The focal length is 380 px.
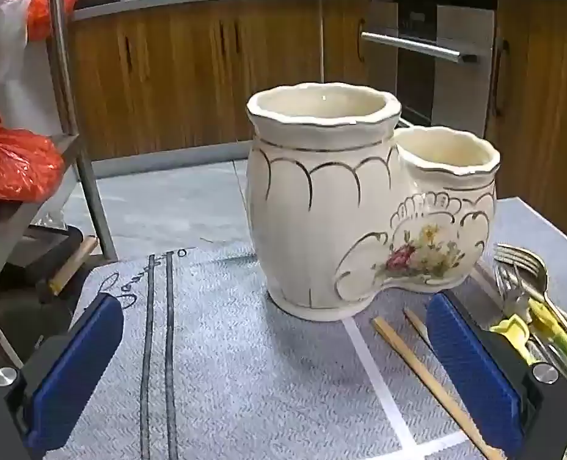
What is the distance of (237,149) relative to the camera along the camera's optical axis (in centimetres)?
170.0

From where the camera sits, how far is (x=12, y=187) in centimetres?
44.1

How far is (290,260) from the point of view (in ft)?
0.678

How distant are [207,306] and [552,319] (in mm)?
242

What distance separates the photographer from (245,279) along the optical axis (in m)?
0.274

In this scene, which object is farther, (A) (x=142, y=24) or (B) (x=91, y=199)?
(A) (x=142, y=24)

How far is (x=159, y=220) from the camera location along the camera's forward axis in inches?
51.92

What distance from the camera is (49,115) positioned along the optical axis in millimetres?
1300

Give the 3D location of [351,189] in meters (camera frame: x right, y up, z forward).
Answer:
(0.033, 0.020, 0.181)

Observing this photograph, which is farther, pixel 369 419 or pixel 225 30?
pixel 225 30

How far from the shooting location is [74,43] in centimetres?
125.5

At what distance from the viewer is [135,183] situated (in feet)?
5.160

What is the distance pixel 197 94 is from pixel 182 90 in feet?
0.210

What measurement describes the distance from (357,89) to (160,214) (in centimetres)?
124.3

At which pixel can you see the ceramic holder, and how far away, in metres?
[338,215], 0.185 metres

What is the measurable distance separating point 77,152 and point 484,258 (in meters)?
0.799

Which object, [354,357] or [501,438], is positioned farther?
[354,357]

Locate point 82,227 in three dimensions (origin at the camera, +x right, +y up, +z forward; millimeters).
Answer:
(-770, -3, 1300)
